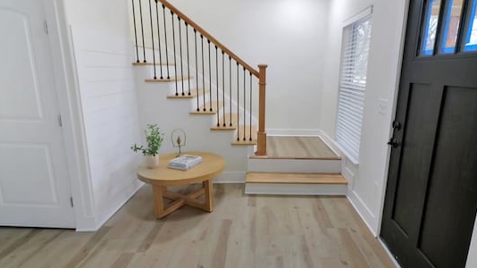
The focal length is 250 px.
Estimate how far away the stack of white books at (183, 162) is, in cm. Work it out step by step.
Opposite edges: (169, 162), (200, 162)
Physical size ≈ 34.1 cm
Size in pixels = 200 − 169 = 31 px
Depth = focal length × physical size ÷ size in pixels = 250 × 34.1 ÷ 31 = 275.0 cm
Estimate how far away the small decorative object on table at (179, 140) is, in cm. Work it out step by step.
Opposite edges: (178, 128), (178, 156)
Physical size ≈ 37.8 cm
Size in pixels = 156 − 128 = 28 px
Depth = focal length × physical size ÷ size in pixels = 250 × 37.8 ÷ 28 = 337.5 cm
